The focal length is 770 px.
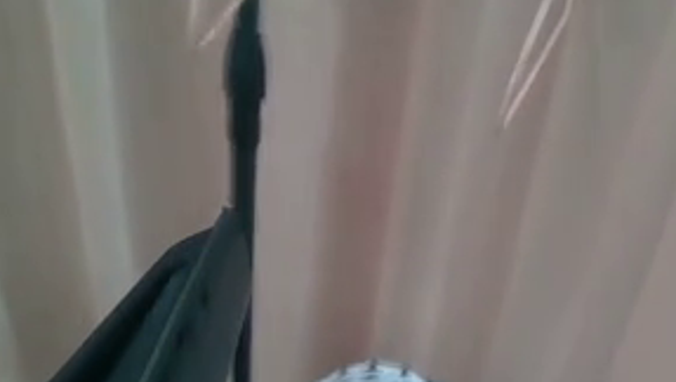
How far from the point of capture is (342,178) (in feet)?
3.16

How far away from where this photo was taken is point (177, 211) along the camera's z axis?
1.01 meters

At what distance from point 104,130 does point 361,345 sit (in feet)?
1.46

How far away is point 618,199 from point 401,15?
360 mm

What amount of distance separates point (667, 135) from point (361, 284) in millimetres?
446

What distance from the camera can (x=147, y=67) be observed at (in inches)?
35.79

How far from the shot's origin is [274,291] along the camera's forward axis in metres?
1.08

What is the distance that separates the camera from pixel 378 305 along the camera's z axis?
1076mm

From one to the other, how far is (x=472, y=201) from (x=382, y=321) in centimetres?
23.6

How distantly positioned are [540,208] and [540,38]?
0.23 metres

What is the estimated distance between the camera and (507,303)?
3.478 feet

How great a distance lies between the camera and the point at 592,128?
0.90 m

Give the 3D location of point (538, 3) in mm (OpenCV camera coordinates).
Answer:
(214, -200, 820)

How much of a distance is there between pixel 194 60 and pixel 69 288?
0.39 metres

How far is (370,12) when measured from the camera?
0.84 metres

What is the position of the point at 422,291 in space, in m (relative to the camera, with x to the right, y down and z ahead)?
(0.119, 0.140, 1.060)

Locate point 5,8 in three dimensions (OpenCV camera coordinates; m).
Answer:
(-0.326, -0.179, 0.860)

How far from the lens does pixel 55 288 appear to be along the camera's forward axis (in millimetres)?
1094
